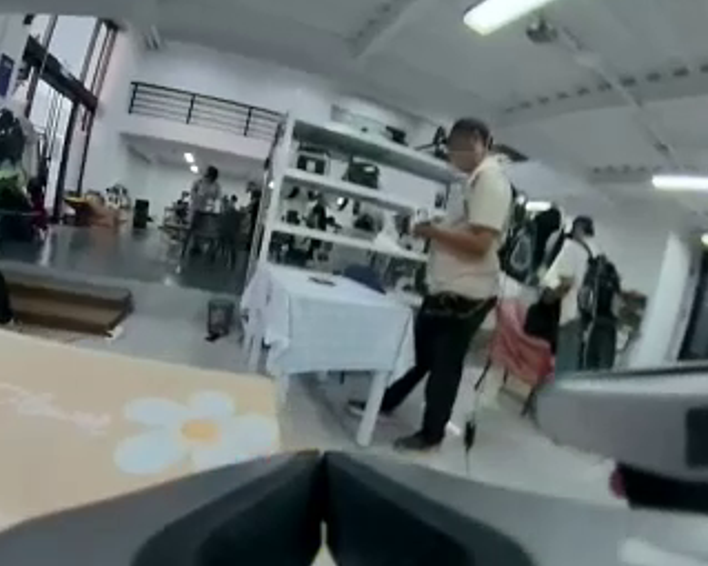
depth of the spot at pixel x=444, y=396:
164 cm
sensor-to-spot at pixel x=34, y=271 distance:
217 cm
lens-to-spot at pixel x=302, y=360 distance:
136 cm
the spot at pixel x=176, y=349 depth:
215 cm
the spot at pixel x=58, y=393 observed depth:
30 cm
